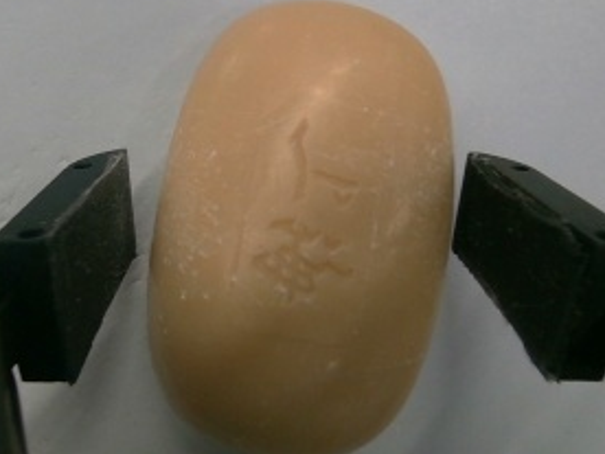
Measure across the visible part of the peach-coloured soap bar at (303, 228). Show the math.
Real span ≈ 5.5 cm
Edge pixels: (160, 202), (446, 255)
Span in the image = √((446 − 160)² + (255 − 202)²) = 291 px
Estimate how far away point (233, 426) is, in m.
0.082
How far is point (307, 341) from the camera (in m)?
0.080
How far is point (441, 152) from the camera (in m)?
0.090
